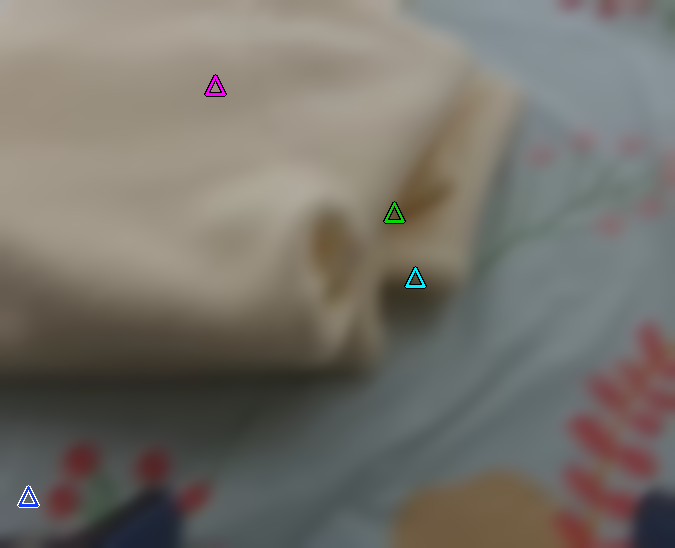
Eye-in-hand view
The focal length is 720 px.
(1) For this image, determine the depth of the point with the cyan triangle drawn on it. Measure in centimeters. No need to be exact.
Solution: 25 cm
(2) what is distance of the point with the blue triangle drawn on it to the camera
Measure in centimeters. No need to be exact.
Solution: 22 cm
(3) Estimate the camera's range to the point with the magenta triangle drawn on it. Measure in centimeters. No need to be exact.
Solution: 28 cm
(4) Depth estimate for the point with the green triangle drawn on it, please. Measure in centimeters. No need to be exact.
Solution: 26 cm
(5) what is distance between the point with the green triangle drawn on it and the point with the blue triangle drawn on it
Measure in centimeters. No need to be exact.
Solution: 16 cm
